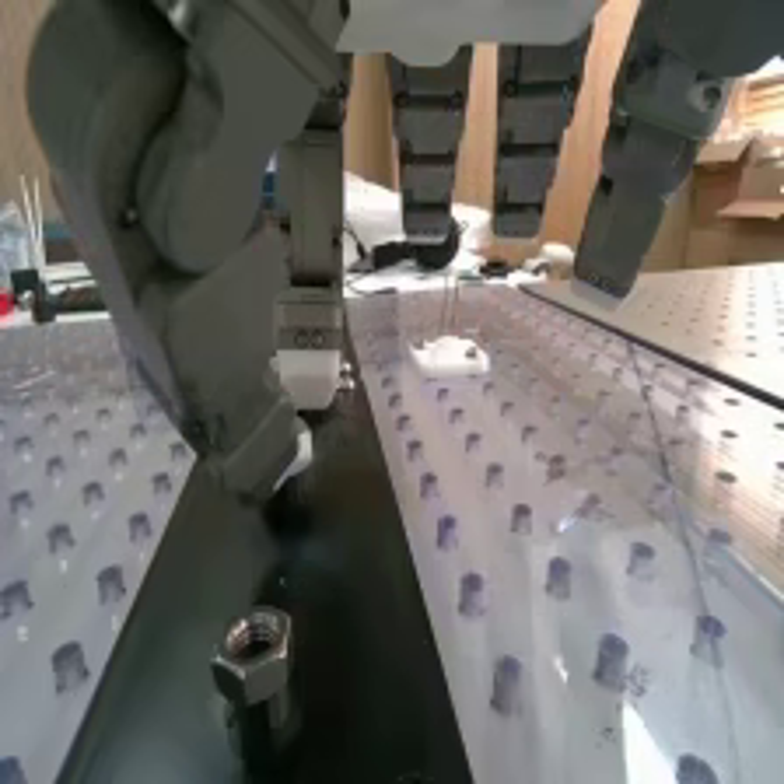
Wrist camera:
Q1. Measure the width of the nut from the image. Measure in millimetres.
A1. 12 millimetres

